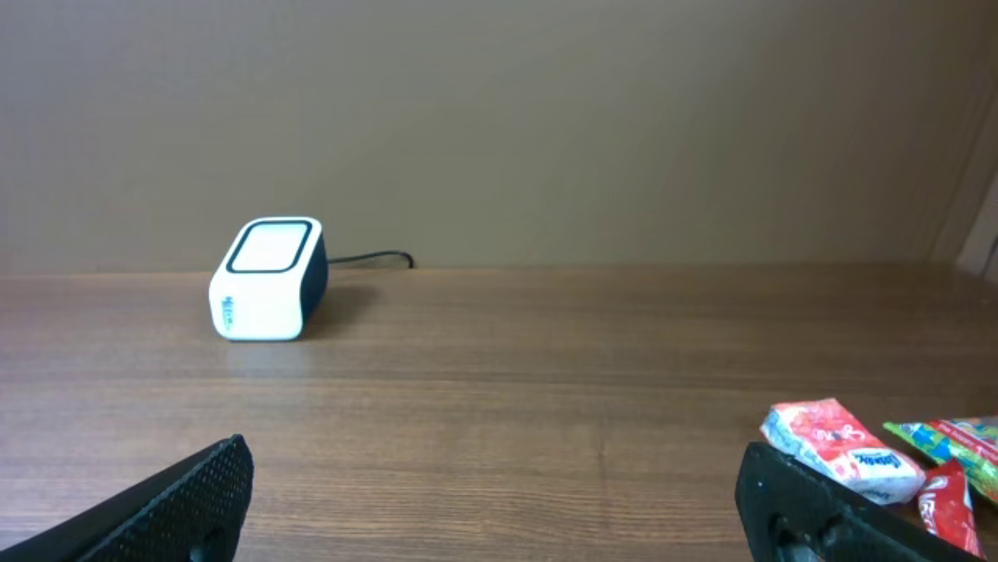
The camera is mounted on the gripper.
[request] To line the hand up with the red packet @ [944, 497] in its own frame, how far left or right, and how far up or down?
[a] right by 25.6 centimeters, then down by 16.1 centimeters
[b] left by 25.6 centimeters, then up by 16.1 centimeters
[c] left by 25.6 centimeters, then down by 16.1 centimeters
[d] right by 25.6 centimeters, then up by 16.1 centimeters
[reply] [a]
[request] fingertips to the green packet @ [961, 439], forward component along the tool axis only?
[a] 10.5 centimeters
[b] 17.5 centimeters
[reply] [b]
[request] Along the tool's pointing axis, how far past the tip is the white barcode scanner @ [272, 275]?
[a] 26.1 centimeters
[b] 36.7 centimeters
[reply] [b]
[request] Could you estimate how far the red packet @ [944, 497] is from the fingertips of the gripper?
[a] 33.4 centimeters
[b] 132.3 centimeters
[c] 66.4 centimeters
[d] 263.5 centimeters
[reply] [a]
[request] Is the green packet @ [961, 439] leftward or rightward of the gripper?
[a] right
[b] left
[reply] [a]
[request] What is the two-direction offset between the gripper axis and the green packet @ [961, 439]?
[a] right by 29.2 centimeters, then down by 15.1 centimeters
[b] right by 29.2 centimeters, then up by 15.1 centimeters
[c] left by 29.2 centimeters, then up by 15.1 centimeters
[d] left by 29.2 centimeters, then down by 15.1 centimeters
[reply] [a]
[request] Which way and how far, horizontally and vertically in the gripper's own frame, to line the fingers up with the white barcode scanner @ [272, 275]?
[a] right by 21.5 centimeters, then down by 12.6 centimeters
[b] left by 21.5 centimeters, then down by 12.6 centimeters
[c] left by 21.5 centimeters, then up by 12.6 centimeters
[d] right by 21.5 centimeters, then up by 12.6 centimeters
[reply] [b]
